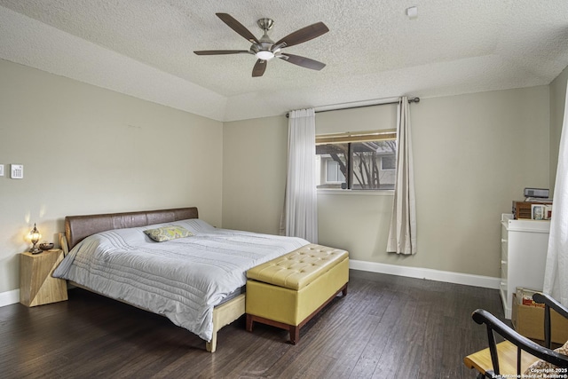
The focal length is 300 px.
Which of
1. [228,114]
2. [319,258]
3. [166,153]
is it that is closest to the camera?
[319,258]

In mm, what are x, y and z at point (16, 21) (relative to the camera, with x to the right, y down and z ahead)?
(-2433, -1525, 2734)

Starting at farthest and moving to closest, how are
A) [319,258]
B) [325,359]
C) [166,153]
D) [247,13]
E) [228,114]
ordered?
[228,114]
[166,153]
[319,258]
[247,13]
[325,359]

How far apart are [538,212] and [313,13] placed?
272cm

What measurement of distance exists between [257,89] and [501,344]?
423cm

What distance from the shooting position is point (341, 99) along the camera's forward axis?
450 cm

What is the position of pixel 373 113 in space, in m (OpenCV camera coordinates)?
(1.31, -1.12, 4.41)

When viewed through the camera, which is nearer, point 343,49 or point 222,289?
point 222,289

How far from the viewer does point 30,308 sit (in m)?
3.00

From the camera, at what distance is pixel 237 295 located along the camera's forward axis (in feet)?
8.41

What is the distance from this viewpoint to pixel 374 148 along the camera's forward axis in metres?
4.57

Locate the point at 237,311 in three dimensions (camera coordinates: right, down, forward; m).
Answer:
(-0.39, 1.01, 2.51)

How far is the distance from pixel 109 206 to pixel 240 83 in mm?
2487

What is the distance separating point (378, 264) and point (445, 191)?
1.37m

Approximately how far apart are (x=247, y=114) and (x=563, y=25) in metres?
4.16

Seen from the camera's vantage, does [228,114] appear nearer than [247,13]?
No

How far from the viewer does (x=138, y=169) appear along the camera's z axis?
427cm

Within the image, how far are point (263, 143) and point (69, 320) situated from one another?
12.1 feet

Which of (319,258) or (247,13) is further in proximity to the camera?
(319,258)

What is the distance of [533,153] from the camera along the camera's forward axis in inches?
139

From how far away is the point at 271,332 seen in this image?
2586 millimetres

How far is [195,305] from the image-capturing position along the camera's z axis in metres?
2.27

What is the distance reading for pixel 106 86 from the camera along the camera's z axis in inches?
151
